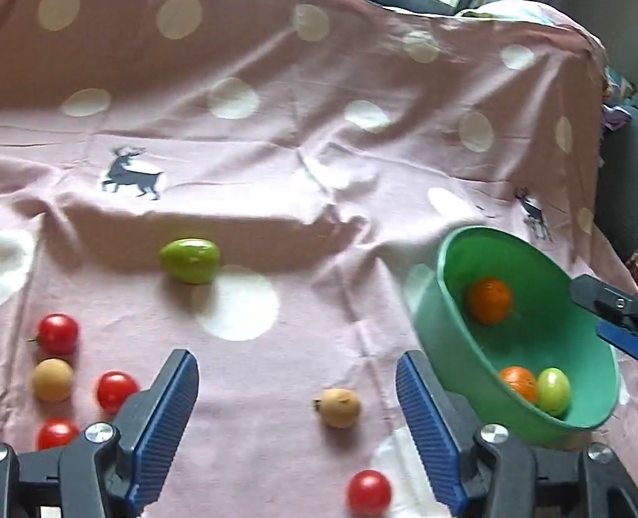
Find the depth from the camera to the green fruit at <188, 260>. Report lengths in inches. The green fruit at <188, 260> sits about 10.7 in away.
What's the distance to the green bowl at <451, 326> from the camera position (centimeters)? I'd estimate 23.4 cm.
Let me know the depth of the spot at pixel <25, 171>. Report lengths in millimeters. I'd say 276 mm.
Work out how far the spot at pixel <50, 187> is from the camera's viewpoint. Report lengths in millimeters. The depth is 260 mm.
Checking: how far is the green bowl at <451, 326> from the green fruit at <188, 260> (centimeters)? Roughly 18.9 cm in a straight line.
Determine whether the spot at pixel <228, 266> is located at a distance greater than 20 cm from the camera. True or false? true
